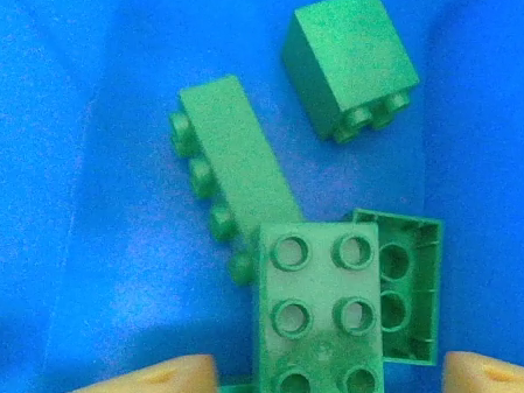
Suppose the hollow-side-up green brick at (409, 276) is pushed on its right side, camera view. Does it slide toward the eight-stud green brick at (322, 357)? yes
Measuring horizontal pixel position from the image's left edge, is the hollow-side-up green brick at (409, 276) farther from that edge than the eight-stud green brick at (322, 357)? yes
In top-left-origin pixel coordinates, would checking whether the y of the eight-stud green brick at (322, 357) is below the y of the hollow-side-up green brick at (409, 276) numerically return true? no
